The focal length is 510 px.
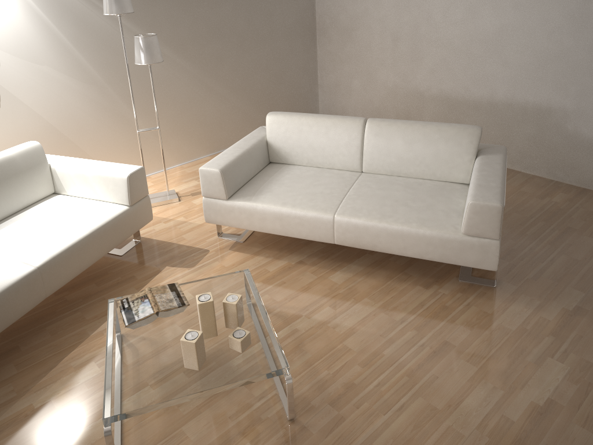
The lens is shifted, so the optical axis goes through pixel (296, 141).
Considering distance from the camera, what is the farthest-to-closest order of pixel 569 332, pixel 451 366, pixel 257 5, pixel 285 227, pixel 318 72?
pixel 318 72
pixel 257 5
pixel 285 227
pixel 569 332
pixel 451 366

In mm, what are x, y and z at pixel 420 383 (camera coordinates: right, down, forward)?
(539, 1052, 2201)

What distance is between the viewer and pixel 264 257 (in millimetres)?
3202

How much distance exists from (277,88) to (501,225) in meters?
3.25

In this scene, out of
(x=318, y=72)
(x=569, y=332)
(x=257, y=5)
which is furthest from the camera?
(x=318, y=72)

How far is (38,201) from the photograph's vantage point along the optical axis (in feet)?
10.6

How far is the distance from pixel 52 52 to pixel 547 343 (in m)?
3.69

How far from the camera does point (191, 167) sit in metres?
4.69

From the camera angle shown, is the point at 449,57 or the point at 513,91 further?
the point at 449,57

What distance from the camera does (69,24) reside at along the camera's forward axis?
3.82 m

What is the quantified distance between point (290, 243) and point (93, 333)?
129cm

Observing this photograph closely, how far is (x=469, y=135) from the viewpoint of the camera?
312cm

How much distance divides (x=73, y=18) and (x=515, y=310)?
11.7 feet

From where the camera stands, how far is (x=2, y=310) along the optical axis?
92.4 inches

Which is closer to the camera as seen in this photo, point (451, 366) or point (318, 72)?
point (451, 366)

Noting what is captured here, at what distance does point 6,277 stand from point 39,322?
0.42m

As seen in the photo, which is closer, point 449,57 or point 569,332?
point 569,332

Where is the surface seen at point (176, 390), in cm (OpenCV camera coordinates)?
(-45, 94, 191)

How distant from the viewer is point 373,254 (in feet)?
10.4

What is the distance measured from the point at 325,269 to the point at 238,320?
37.3 inches

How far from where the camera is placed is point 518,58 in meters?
4.03

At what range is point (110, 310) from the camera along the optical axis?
7.81 feet

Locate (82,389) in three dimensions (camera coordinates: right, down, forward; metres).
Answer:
(-0.95, 1.11, 2.26)
